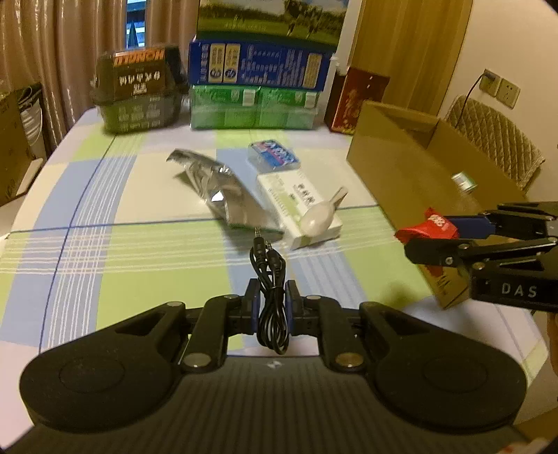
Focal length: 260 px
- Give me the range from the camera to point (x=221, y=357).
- 6.2 centimeters.
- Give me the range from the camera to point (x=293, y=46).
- 41.3 centimeters.
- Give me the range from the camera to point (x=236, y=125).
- 50.6 centimeters.
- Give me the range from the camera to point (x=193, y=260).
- 28.3 centimeters.
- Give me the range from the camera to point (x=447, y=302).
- 26.1 centimeters.
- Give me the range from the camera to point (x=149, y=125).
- 46.4 centimeters.
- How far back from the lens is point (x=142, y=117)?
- 44.1 centimeters.
